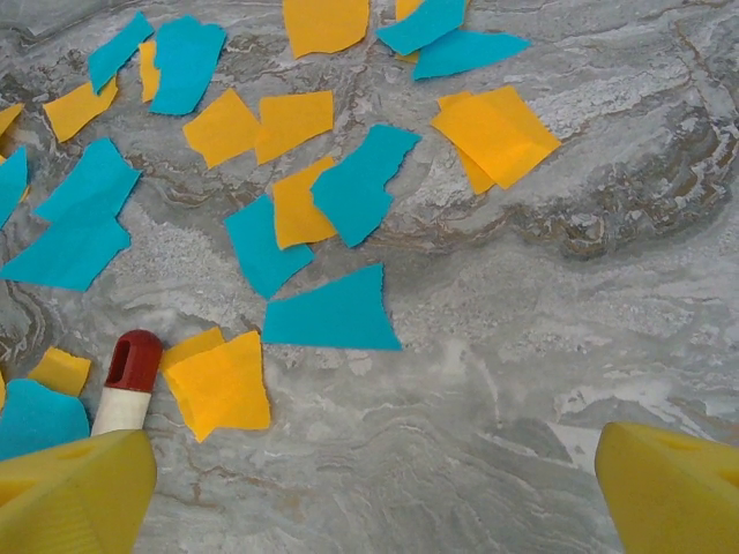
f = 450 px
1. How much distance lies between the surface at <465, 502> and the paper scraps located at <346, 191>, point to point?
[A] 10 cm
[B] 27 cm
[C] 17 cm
C
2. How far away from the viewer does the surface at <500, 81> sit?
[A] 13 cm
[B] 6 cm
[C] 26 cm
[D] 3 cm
C
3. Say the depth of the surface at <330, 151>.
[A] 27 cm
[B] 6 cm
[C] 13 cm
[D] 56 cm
A
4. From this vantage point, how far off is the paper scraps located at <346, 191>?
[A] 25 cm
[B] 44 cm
A
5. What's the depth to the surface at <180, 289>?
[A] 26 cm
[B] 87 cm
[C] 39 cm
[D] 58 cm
A
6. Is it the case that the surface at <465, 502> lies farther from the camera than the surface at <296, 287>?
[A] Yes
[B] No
B
